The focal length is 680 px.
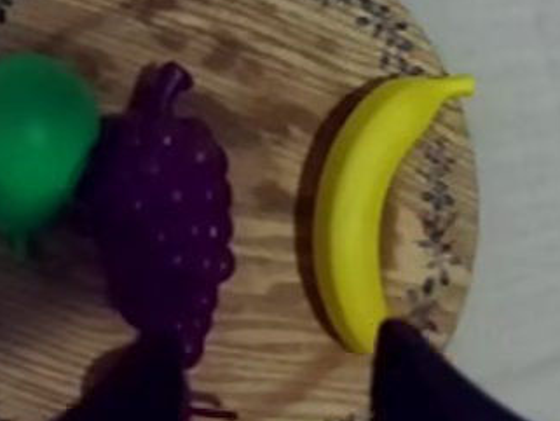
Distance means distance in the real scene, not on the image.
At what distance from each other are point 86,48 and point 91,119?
6.3cm

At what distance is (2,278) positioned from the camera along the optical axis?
316mm

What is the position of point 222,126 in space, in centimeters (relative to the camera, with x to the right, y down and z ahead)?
(-2.9, -4.2, 34.1)

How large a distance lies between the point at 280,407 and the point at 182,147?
15.6 centimetres

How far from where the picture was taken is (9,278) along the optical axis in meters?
0.317

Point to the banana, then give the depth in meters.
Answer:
(365, 217), 0.323 meters

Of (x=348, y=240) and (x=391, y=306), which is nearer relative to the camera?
(x=348, y=240)

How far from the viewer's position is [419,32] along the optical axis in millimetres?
352

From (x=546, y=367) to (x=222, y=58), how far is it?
28.0cm

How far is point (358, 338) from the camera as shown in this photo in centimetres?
33.3

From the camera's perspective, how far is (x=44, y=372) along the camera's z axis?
1.062ft

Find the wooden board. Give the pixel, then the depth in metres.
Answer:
[252, 23], 0.337 metres

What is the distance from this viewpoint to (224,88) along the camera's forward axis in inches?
13.38

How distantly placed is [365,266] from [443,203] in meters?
0.069

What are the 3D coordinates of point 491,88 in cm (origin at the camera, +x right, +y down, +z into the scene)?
(12.5, -7.1, 38.0)

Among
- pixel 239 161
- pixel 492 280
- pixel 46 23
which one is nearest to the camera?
pixel 46 23

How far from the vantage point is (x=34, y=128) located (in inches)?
10.18

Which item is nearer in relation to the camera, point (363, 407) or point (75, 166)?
point (75, 166)

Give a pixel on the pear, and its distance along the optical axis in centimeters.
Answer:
(25, 138), 25.8 centimeters

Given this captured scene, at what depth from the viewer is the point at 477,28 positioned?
0.375m
